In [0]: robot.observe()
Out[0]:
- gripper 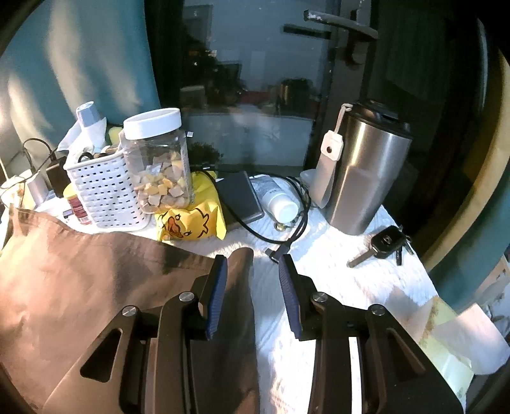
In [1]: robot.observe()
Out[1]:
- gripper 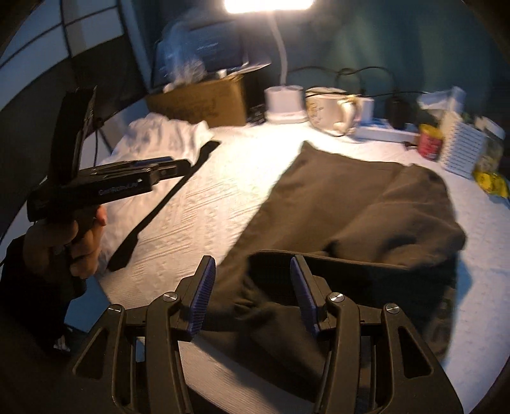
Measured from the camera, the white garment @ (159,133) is 38.6 cm away.
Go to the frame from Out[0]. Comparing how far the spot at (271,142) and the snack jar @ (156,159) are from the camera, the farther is the spot at (271,142).
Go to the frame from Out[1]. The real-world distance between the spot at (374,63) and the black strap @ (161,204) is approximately 50.7 cm.
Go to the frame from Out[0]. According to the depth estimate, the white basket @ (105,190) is 18.8 cm from the camera.
